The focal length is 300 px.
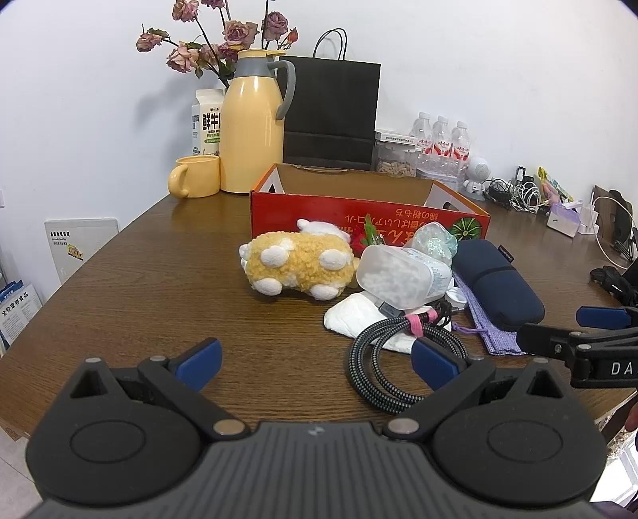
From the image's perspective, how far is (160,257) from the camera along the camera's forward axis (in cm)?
34.1

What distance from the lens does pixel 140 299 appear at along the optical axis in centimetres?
26.2

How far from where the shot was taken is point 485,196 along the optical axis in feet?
2.747

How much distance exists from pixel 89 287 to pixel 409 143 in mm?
699

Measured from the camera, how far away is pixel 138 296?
264mm

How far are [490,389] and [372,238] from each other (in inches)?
10.04

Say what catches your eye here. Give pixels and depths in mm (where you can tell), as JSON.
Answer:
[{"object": "navy zip pouch", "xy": [499, 284], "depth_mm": 277}, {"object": "clear plastic jar", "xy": [399, 278]}, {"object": "yellow plush toy", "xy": [299, 264], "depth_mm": 260}, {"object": "milk carton", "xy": [205, 120], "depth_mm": 586}, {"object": "coiled braided cable", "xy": [383, 359]}, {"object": "yellow mug", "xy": [195, 176], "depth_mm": 544}]

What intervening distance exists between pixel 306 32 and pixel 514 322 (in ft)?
2.745

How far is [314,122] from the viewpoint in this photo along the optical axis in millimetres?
673

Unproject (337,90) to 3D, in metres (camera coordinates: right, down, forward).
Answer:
(0.050, -0.430, 0.636)

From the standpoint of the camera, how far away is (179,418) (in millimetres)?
58

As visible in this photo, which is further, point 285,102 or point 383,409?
point 285,102

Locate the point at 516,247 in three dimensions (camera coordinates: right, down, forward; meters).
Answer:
(0.377, -0.036, 0.474)

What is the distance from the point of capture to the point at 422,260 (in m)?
0.258

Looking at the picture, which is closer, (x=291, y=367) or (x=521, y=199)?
(x=291, y=367)

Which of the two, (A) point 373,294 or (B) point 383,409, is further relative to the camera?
(A) point 373,294

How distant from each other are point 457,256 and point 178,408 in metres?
0.335

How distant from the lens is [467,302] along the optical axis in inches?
11.15
